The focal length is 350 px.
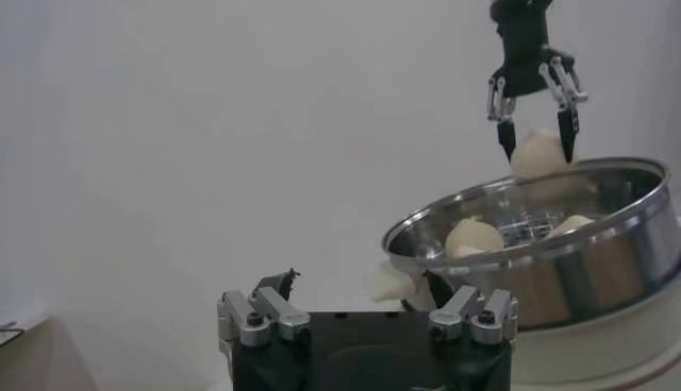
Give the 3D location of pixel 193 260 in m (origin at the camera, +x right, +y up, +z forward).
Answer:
(-0.290, -0.124, 0.679)

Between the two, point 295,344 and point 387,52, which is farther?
point 387,52

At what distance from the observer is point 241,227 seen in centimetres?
68.3

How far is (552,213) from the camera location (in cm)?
46.8

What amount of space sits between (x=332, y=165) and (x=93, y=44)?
18.92 inches

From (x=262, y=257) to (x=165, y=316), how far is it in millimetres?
221

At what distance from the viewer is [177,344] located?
69.2cm

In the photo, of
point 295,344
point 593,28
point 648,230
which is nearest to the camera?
point 295,344

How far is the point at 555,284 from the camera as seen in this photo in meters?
0.289

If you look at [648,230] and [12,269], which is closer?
[648,230]

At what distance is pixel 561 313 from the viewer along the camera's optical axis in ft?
0.960

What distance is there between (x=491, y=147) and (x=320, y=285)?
44.9cm

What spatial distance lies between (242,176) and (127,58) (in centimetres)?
29.2

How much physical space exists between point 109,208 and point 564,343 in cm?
72.7

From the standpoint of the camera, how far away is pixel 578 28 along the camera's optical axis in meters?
0.716

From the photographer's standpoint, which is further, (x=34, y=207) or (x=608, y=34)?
(x=608, y=34)

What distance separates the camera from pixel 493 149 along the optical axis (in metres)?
0.717

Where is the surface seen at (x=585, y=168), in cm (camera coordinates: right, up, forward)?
(30.7, 3.6, 43.8)

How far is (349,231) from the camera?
707 millimetres

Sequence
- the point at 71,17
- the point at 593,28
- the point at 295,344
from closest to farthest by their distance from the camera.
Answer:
the point at 295,344, the point at 71,17, the point at 593,28

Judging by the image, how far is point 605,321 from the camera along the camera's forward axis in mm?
291

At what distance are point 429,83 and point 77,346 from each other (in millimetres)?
859

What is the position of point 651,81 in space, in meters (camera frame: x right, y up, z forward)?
(0.665, 0.249, 0.745)
